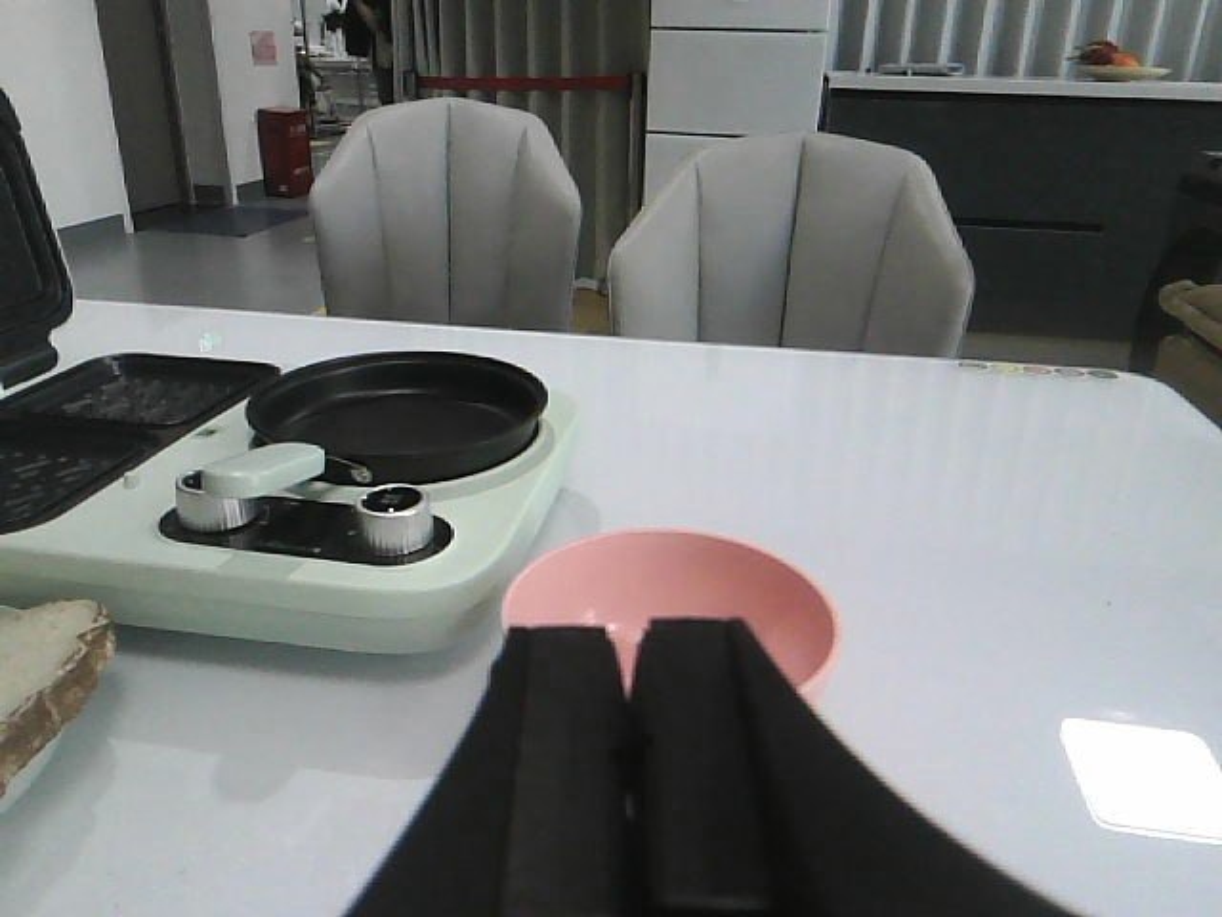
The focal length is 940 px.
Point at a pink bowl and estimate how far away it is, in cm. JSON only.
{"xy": [617, 581], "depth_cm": 42.3}
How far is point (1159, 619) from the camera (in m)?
0.480
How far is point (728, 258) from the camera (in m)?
1.327
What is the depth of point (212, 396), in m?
0.587
